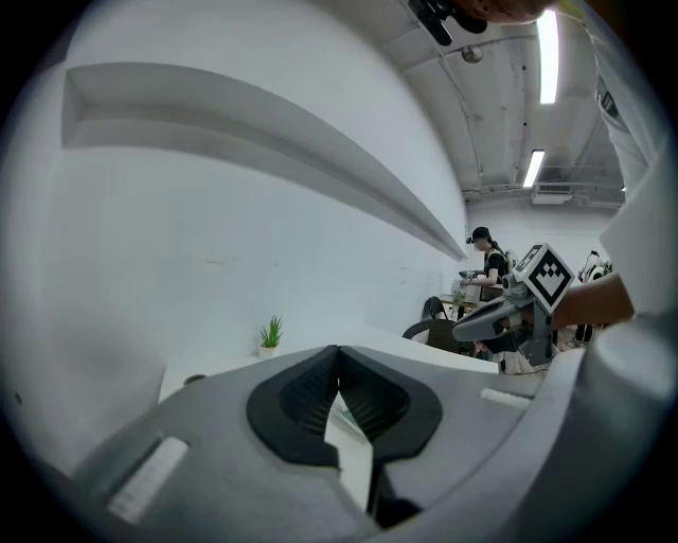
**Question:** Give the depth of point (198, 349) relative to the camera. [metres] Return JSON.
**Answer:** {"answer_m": 0.334}

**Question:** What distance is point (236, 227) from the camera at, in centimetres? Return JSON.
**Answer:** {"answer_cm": 40.4}

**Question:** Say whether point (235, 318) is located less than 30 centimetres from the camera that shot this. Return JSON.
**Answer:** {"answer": false}

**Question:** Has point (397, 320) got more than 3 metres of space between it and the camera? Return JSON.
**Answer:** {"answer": false}

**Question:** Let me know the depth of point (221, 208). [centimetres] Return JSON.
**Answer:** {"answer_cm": 37.1}

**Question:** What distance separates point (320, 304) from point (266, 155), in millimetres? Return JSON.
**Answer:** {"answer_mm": 572}

